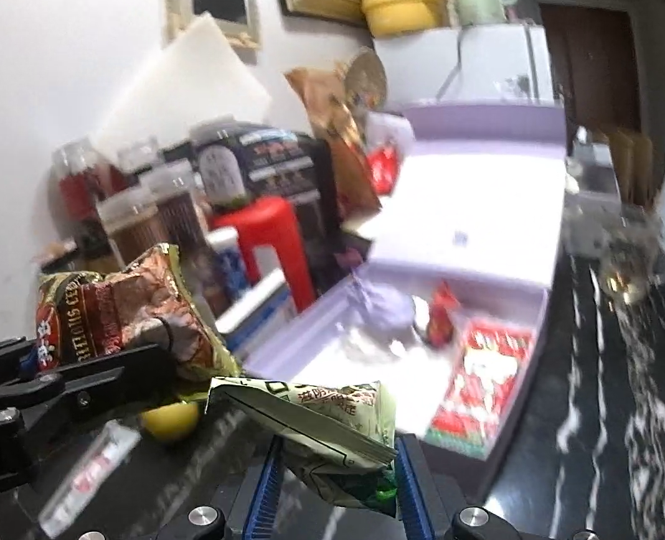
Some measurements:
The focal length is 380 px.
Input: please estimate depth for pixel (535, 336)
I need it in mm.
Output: Around 288 mm.
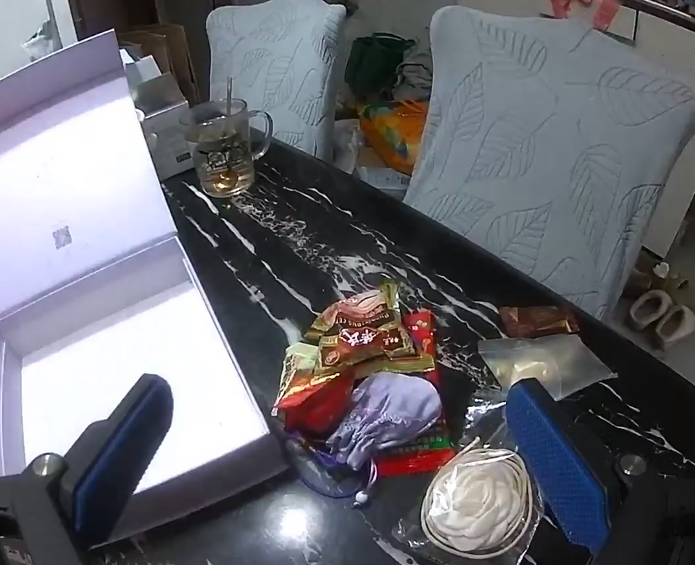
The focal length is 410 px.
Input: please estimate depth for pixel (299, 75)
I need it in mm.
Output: Around 675 mm.
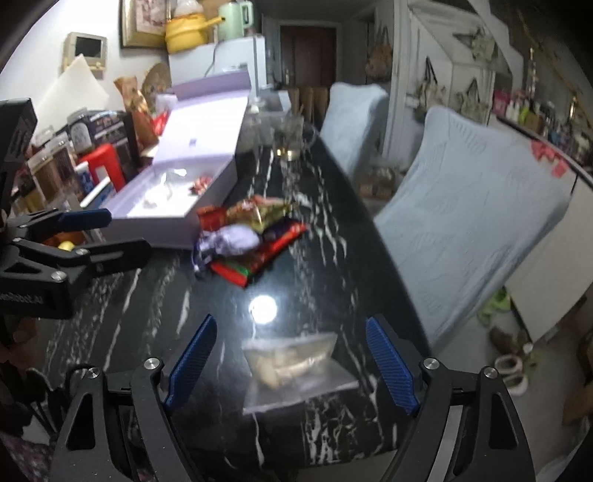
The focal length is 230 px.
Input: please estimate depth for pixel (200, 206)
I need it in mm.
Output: Around 322 mm.
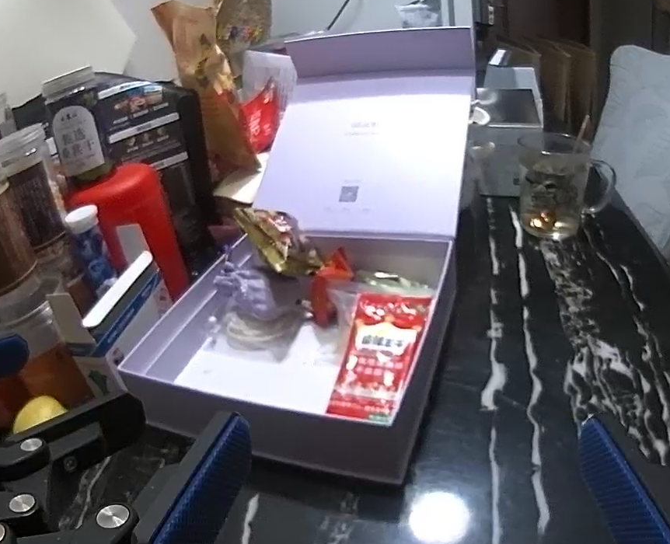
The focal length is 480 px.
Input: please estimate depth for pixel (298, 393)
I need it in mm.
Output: Around 369 mm.
